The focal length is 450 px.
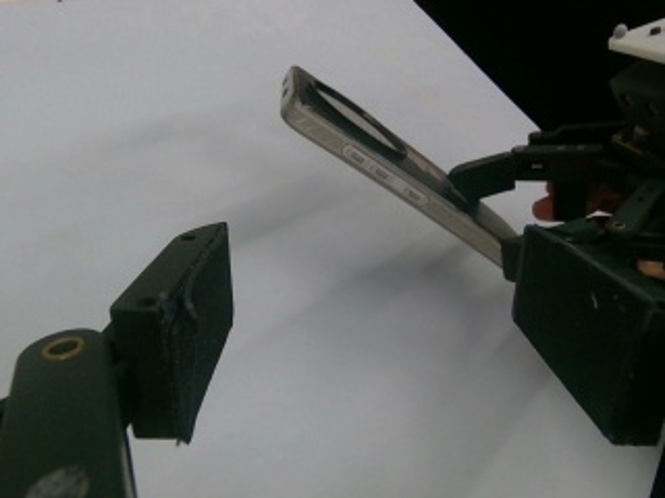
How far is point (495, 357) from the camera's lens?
30.1cm

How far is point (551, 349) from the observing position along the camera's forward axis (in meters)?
0.093

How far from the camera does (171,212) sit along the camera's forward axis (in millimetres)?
255

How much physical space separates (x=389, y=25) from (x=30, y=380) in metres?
0.507

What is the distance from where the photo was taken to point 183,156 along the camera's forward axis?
279mm

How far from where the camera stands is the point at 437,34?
0.521 metres

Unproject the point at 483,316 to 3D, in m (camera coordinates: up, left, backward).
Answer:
(-0.047, -0.105, -0.316)

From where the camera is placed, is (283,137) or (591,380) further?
(283,137)

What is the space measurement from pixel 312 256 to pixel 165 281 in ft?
0.678

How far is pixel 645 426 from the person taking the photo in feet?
0.242

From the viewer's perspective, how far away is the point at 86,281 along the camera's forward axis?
0.216 m

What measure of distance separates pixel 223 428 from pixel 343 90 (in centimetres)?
28.8

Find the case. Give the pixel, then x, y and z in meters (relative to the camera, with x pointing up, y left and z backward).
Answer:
(377, 164), at (0.034, -0.018, -0.184)

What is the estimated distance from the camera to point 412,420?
25.1 centimetres

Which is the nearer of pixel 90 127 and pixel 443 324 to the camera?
pixel 90 127

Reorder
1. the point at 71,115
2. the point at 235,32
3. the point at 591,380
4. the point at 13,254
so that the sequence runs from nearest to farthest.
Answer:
the point at 591,380, the point at 13,254, the point at 71,115, the point at 235,32

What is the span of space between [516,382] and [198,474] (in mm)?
207

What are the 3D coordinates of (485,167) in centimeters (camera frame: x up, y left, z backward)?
(5.0, -9.3, -27.6)
